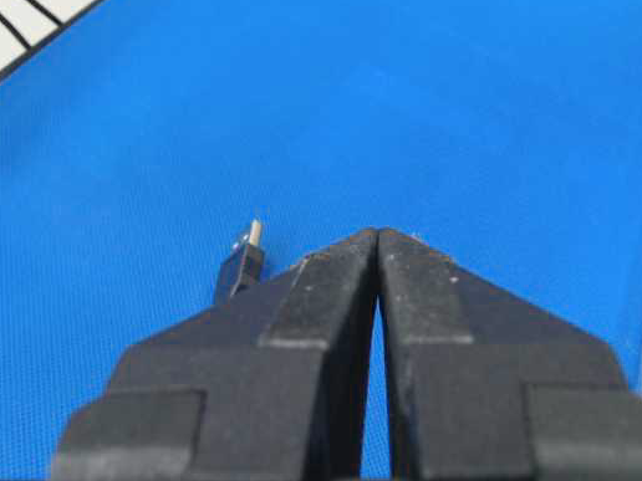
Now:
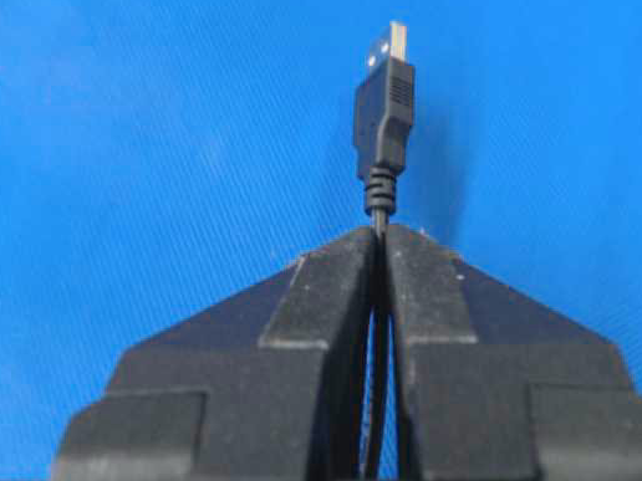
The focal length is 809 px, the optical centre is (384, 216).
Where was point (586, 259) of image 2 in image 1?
hidden
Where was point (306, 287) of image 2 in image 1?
on the gripper
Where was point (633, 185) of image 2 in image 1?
hidden
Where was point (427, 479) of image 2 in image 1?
on the gripper
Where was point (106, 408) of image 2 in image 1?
on the gripper
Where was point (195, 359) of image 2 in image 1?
on the gripper
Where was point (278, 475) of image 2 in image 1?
on the gripper
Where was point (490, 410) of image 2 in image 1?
on the gripper
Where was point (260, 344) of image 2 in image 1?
on the gripper
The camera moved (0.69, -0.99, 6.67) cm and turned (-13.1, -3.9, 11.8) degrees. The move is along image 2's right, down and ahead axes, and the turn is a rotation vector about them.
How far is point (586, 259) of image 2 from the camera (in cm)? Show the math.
Same point in image 1: hidden, so can't triangulate
Depth ≈ 18.2 cm
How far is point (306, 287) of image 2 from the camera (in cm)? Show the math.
Same point in image 1: it moves with the camera, so can't triangulate
Depth ≈ 11.7 cm
